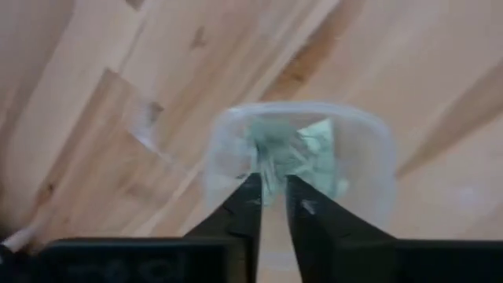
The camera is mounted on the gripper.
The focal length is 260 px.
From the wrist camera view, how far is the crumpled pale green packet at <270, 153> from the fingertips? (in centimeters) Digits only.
5.7
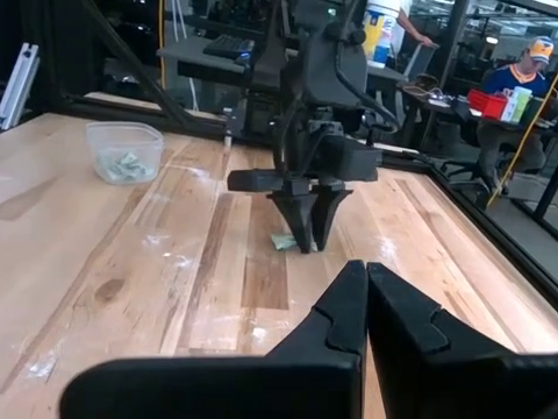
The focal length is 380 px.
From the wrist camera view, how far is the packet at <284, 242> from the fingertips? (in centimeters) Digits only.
33.6
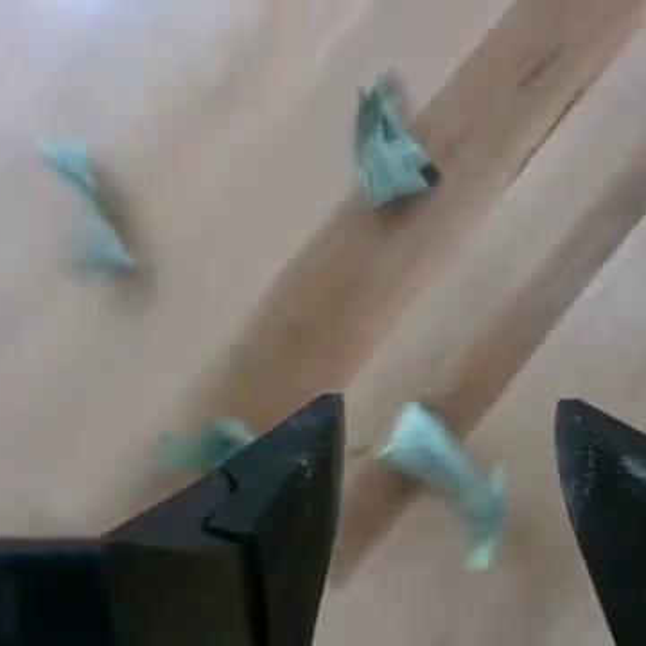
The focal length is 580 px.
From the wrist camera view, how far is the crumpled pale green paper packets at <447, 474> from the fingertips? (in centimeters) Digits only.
9.1
